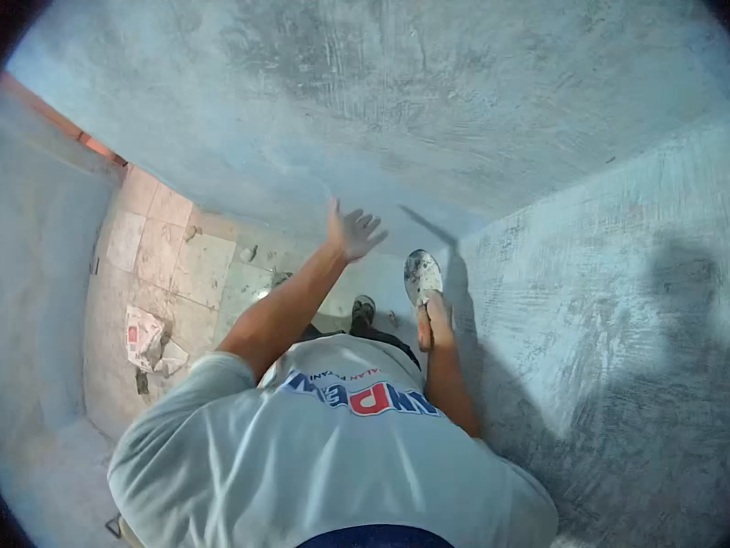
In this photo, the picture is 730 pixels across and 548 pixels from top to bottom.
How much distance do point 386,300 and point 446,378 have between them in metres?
0.910

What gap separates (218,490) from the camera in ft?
0.428

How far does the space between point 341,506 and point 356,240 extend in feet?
1.521

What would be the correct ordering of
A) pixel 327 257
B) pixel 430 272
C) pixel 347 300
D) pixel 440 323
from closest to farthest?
pixel 327 257, pixel 440 323, pixel 430 272, pixel 347 300

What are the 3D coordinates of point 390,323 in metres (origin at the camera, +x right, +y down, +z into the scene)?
(0.124, 0.241, 1.368)

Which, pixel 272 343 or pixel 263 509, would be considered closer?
pixel 263 509

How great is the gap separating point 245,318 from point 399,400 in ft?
0.742

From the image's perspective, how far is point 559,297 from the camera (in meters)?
0.351

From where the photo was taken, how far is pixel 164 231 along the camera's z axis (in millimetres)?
1320

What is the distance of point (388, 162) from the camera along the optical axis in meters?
0.528

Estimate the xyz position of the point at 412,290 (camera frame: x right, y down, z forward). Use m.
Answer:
(0.120, 0.040, 0.697)

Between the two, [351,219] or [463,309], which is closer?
[351,219]

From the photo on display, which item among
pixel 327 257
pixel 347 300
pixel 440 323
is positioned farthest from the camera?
pixel 347 300

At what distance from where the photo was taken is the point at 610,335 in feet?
0.753

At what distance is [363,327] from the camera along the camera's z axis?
4.507ft

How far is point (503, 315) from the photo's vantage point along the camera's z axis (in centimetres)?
50.8

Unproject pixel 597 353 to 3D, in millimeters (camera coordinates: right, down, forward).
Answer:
(284, 95, 244)

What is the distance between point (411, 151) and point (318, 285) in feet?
0.943

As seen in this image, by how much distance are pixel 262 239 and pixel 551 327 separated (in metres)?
1.364

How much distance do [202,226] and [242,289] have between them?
0.442m

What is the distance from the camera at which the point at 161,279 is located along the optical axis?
130.2 cm

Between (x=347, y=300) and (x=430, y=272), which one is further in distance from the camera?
(x=347, y=300)

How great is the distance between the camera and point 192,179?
88.1 cm
